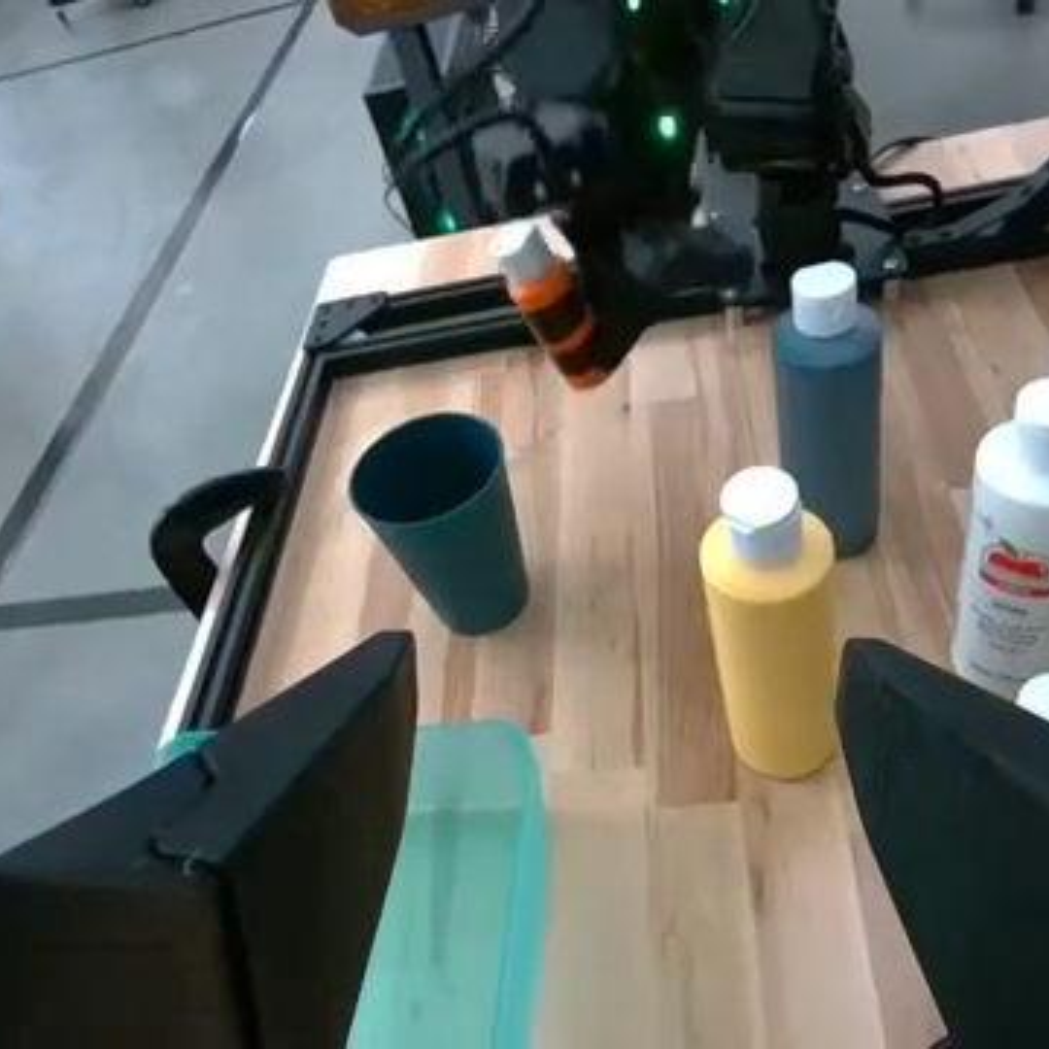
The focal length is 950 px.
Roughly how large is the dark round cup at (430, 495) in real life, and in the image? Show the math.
True size ≈ 12.2 cm
Edge pixels: (416, 417), (456, 634)
Size in pixels = sqrt((456 - 416)^2 + (634 - 417)^2) = 221 px
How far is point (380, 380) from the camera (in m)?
0.723
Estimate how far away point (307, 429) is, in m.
0.687
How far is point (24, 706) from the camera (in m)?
1.753
